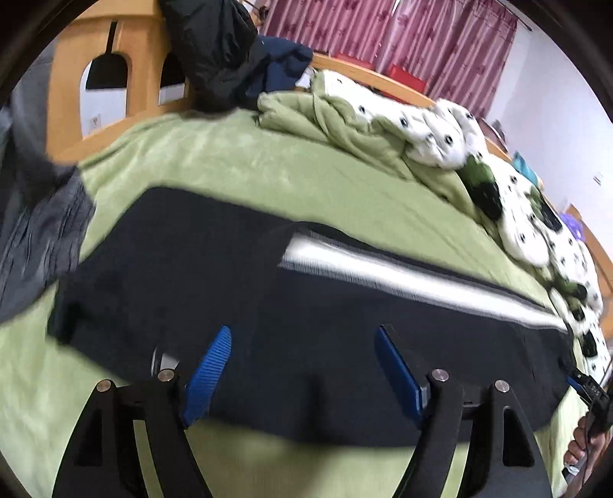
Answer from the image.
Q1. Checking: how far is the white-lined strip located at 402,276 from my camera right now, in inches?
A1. 11.1 inches

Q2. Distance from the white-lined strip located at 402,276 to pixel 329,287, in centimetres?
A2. 10.8 centimetres

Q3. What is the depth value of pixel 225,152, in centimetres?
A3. 39.4 centimetres

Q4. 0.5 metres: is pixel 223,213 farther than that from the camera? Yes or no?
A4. no

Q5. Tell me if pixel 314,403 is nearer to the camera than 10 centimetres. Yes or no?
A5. no

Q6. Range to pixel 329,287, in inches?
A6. 9.5 inches

